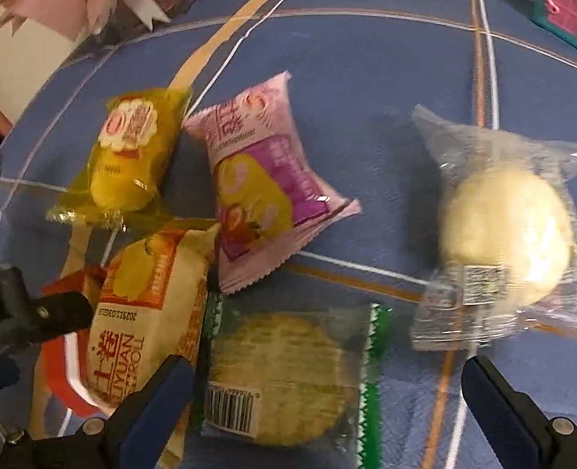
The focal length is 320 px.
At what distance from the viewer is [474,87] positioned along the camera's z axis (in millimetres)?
168

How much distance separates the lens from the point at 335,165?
162mm

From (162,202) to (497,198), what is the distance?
17.0 cm

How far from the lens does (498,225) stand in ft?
0.310

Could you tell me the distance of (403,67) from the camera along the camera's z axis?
18.7 cm

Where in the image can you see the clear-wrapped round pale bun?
(505, 231)

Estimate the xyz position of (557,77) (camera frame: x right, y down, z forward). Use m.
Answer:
(0.199, -0.130, 0.160)

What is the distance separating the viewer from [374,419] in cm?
9.9

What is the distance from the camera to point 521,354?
10.2cm

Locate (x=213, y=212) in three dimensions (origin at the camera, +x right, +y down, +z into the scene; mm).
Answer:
(-40, -12, 168)

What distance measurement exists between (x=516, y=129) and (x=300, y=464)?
0.685ft

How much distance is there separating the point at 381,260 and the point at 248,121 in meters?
0.086

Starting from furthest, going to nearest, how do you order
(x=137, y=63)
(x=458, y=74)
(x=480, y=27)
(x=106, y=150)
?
(x=137, y=63) → (x=480, y=27) → (x=458, y=74) → (x=106, y=150)

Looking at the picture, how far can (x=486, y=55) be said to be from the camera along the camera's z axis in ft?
0.590

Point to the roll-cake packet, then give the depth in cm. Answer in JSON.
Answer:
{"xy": [143, 305], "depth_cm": 11.0}

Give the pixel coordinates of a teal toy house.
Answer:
(576, 3)

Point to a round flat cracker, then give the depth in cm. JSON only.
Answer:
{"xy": [285, 378], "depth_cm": 10.7}

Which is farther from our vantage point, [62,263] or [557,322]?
[62,263]

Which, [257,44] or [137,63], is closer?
[257,44]

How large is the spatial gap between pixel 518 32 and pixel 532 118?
0.130 m

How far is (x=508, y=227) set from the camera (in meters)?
0.093
